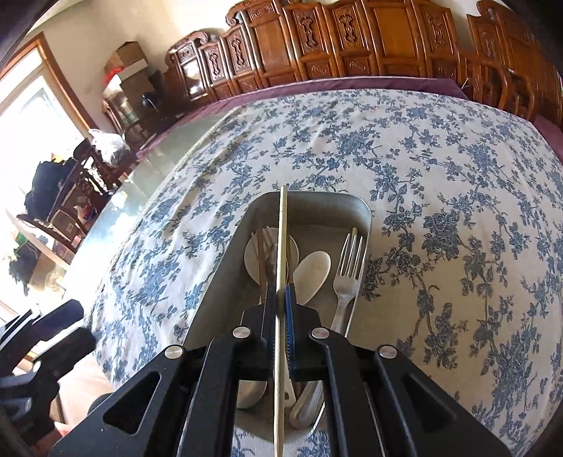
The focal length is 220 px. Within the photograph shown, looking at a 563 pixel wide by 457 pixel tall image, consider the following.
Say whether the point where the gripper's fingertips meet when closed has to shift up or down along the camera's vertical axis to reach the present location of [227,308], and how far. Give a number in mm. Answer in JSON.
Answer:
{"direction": "down", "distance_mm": 33}

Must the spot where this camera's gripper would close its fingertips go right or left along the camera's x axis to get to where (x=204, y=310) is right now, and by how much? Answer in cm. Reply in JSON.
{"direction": "left", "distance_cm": 6.7}

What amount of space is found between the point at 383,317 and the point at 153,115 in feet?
6.44

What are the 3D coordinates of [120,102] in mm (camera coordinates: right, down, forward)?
(-1359, -1149, 1188)

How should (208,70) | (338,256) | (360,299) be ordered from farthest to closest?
(208,70)
(338,256)
(360,299)

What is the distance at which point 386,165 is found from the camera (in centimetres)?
26.1

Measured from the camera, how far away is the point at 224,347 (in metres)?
0.07

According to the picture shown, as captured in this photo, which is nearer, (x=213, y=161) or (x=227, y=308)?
(x=227, y=308)

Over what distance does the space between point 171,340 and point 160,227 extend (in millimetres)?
217

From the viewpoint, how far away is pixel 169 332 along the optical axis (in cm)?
22.3

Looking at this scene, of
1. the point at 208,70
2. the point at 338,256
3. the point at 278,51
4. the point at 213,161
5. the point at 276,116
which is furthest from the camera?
the point at 208,70

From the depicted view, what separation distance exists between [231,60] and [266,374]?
1605 millimetres

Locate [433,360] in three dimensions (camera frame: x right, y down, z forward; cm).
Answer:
(12.9, 10.4, 12.6)

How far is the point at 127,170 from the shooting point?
1.35 metres

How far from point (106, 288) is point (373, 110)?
0.66 metres

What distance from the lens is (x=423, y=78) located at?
0.67 metres

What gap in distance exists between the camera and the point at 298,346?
74 millimetres

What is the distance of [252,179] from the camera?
343 mm

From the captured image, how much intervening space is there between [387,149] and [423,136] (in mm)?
86

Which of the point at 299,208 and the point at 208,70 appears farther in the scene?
the point at 208,70

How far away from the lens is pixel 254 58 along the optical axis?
999 mm

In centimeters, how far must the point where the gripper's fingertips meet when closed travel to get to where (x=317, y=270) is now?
7.0

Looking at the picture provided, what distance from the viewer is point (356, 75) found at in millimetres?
861

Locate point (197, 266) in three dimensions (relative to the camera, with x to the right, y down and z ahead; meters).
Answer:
(-0.110, 0.039, 0.272)

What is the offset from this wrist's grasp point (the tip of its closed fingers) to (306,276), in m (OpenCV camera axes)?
(0.023, -0.001, 0.065)

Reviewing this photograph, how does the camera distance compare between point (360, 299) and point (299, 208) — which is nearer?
point (360, 299)

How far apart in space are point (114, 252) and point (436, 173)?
618 millimetres
